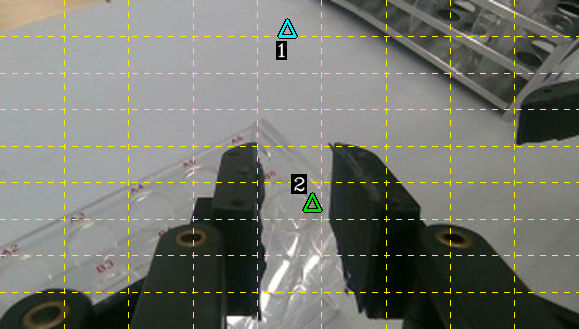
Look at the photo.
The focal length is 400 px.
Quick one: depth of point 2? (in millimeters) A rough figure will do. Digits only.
160
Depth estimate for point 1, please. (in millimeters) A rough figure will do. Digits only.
369
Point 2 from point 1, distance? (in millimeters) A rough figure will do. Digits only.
251
